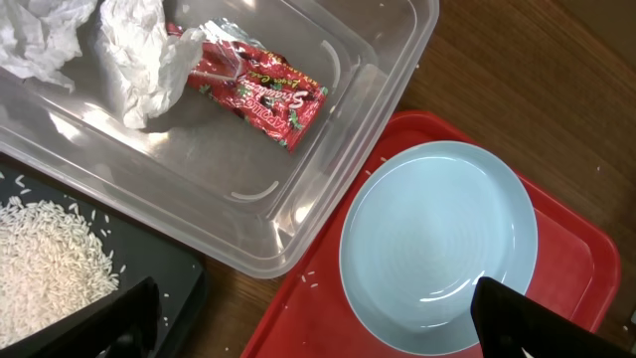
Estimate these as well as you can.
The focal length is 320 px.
Operator: Of the two objects the red tray seen at (310,327) and the rice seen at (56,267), which is at the smaller distance from the gripper's fingertips?
Robot: The red tray.
Operator: The light blue plate seen at (440,229): which way does the red wrapper have to move to get there, right or left?
Robot: Right.
Operator: Moving the rice toward the red wrapper: up or down, as seen in the picture?
Robot: Up.
Operator: The red tray seen at (310,327) remains still. In the picture, must the light blue plate seen at (440,229) travel down or up to get to it?
Robot: Down.
